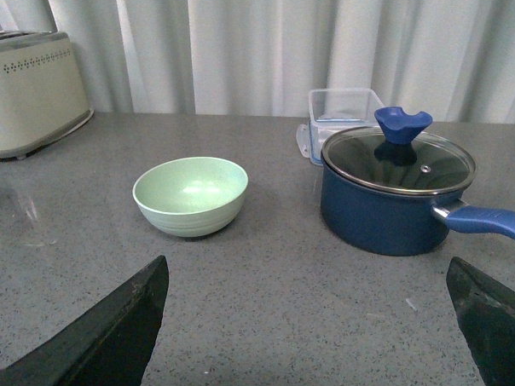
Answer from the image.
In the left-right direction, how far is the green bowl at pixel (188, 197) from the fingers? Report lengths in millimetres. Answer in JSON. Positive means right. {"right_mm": -123}
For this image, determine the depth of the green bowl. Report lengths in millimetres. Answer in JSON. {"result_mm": 459}
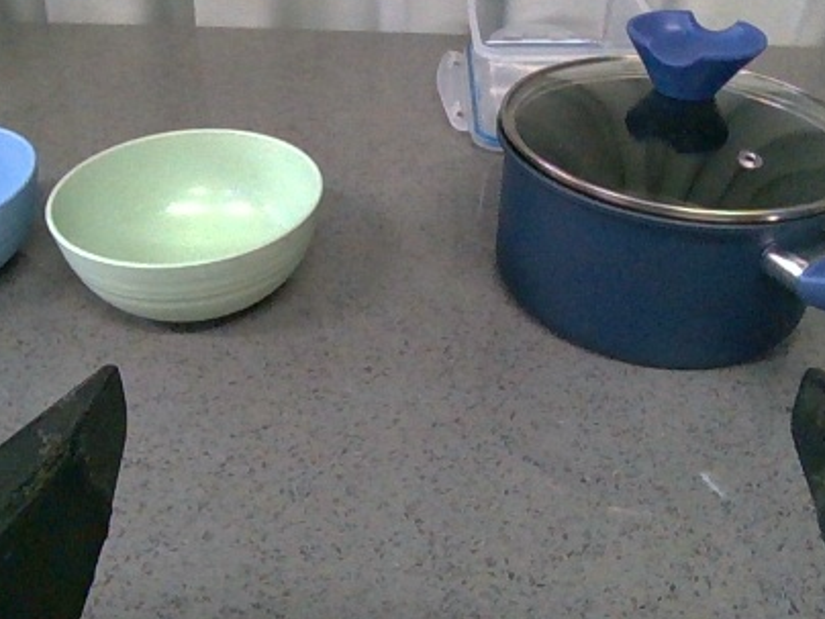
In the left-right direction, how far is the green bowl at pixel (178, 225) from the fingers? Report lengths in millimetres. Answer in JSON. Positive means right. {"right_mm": -121}
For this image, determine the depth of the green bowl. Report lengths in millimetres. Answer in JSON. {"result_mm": 458}
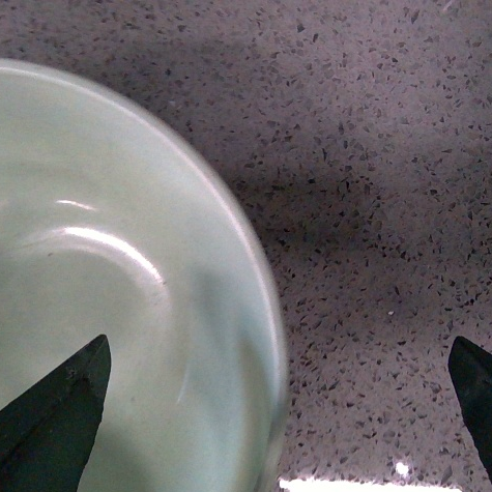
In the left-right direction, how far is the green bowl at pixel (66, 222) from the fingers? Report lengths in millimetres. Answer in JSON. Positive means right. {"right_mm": -61}
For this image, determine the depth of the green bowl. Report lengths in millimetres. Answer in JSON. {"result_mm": 128}
